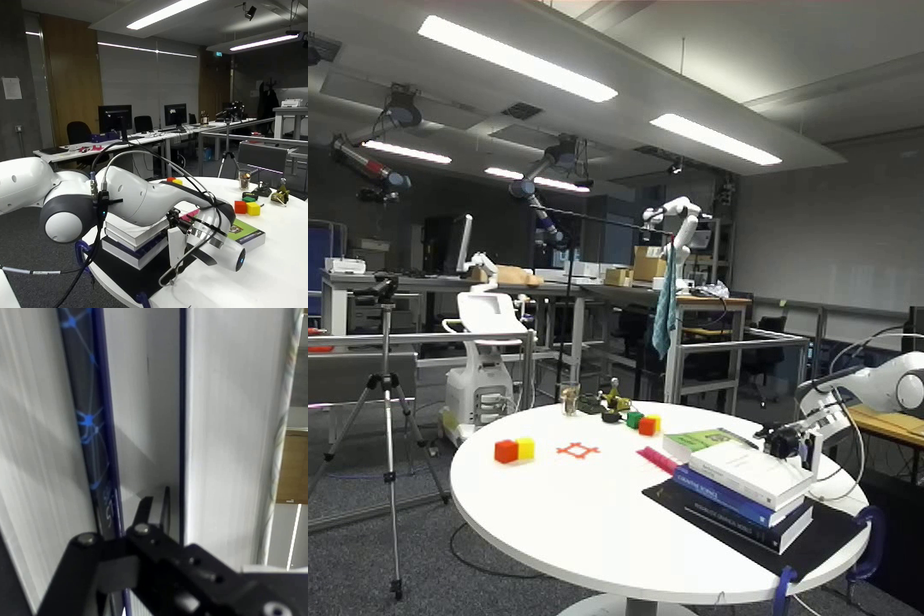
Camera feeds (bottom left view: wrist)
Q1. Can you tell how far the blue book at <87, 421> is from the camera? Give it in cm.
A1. 11.7 centimetres

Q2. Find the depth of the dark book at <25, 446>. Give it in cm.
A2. 12.9 centimetres

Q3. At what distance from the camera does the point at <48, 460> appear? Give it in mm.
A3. 130 millimetres

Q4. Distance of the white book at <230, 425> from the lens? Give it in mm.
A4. 120 millimetres

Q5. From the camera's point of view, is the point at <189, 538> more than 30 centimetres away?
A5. no

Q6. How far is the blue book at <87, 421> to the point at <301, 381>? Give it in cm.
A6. 353.5 centimetres

